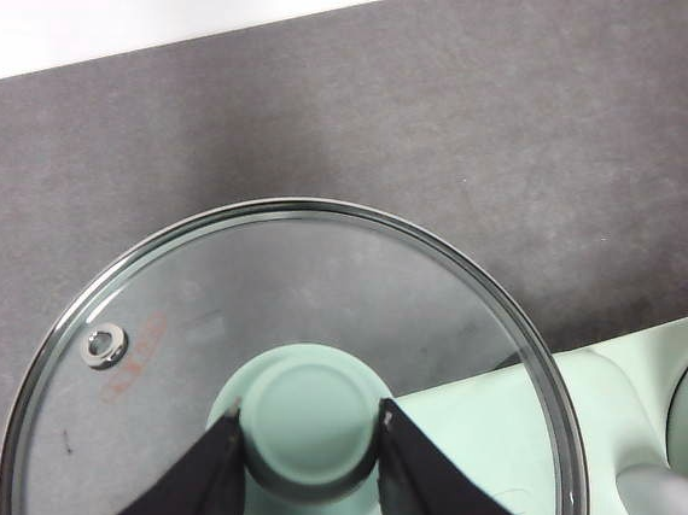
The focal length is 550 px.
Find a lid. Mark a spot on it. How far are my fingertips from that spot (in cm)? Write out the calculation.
Where the fingertips would meet: at (315, 421), depth ≈ 12.3 cm
Lid: at (244, 280), depth ≈ 16.9 cm
Forward = object depth - fingertip depth = 16.9 - 12.3 = 4.6 cm
Right of the fingertips ≈ -2.1 cm
Down from the fingertips ≈ -3.3 cm
Straight-line distance = √(forward² + right² + down²) = √(4.6² + (-2.1)² + (-3.3)²) = 6.0 cm
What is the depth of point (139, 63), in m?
0.426
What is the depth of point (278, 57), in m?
0.433
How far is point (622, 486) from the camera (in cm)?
25.0
